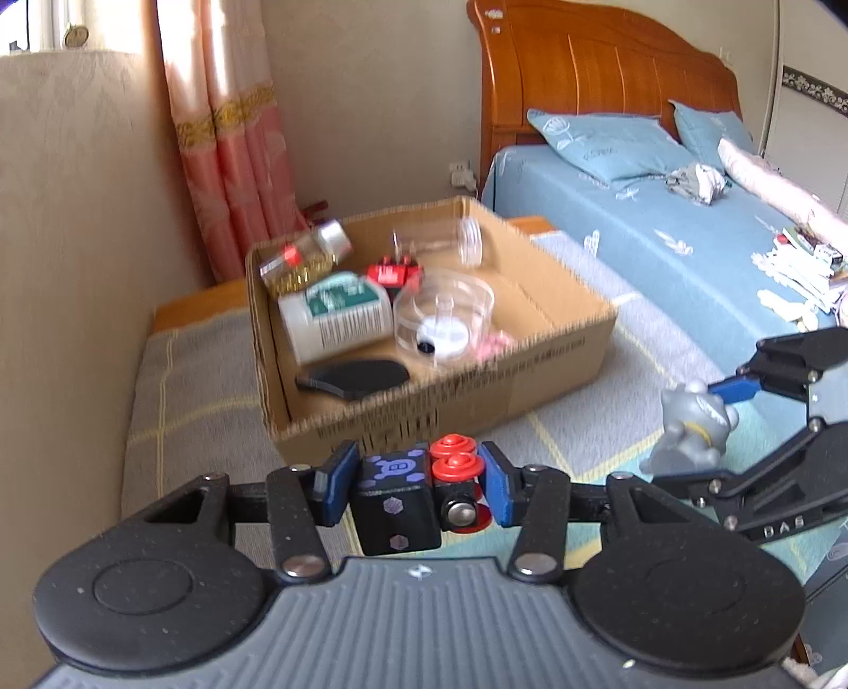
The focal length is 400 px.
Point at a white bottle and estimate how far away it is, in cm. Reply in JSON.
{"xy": [339, 314], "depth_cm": 29.3}
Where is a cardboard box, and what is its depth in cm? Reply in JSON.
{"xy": [422, 412], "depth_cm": 23.5}
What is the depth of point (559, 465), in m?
0.27
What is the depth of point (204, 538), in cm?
6.2
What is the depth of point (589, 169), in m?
1.02
